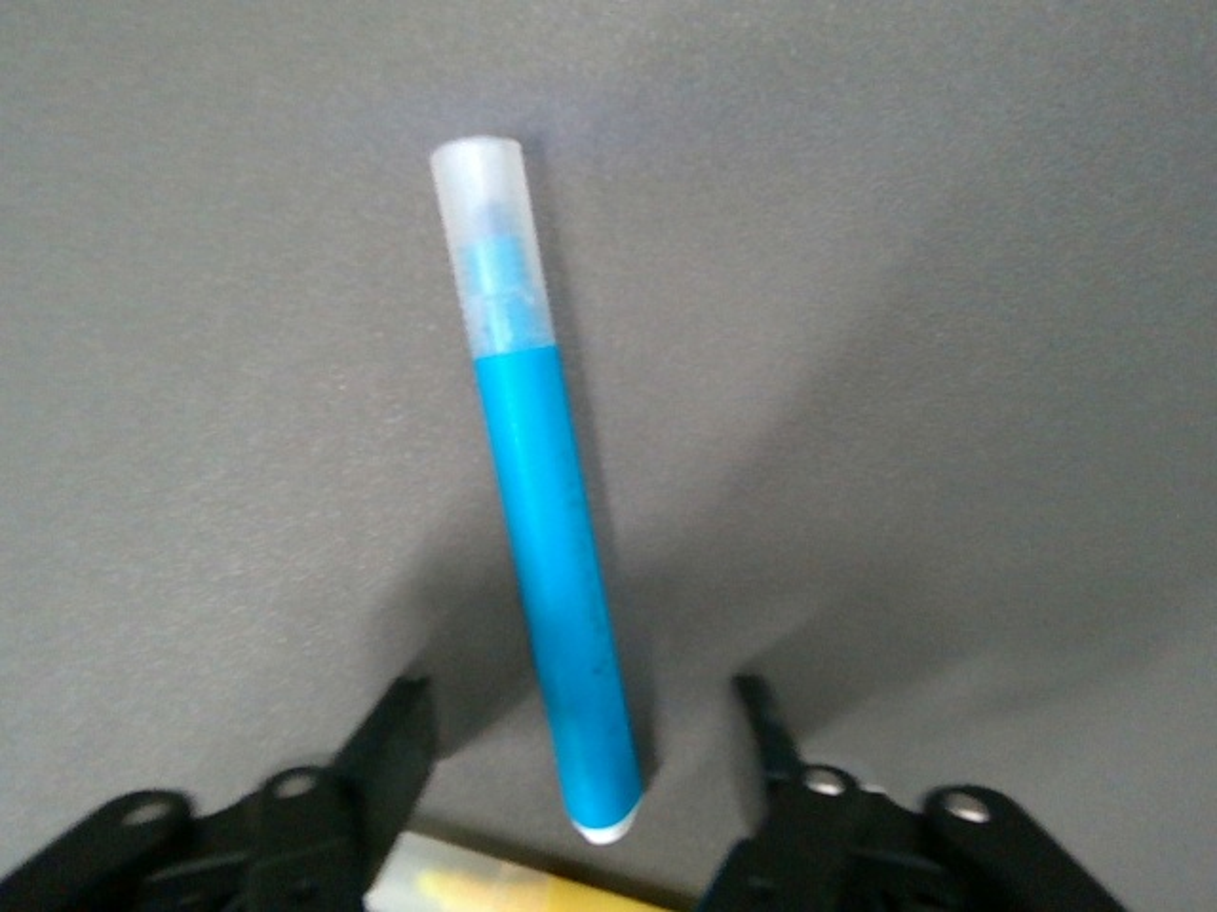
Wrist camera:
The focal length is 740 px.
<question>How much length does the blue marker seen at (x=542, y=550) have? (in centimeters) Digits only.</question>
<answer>13.3</answer>
